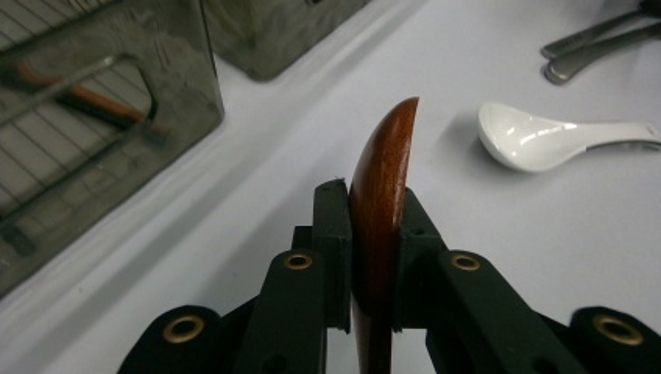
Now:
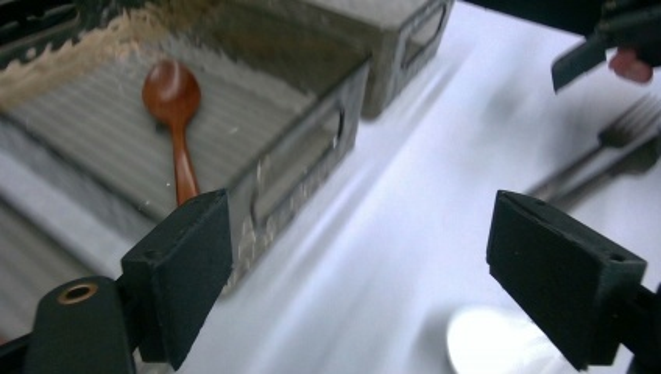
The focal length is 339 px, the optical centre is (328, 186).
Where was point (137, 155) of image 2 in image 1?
out of view
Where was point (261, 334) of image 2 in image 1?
[302, 113]
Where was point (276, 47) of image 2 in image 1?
out of view
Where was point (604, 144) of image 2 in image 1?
[643, 10]
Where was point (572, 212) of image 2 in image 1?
[602, 60]
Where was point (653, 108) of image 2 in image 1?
out of view
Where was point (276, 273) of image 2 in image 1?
[316, 72]
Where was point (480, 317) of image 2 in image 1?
[509, 111]
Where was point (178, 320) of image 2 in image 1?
on the gripper
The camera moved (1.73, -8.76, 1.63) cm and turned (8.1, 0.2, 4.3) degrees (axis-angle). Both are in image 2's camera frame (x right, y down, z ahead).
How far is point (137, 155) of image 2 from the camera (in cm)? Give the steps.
Same point in image 1: out of view, so can't triangulate
Depth ≈ 23.8 cm
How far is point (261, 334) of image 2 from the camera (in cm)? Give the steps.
Same point in image 1: (302, 113)
Lens distortion: small
With the camera's turn undone = (302, 113) rotated by (-8.1, -0.2, -4.3) degrees = (298, 164)
Disparity in y = 164 − 334 = -170 px
Pixels from centre = 164 − 186 = -22 px
Depth = (focal length × move down − pixels from centre × move ahead) / disparity = (339 × (-8.76) − (-22) × 1.63) / (-170) = (-2969.64 − (-35.86)) / (-170) = -2933.78 / (-170) = 17.3 cm
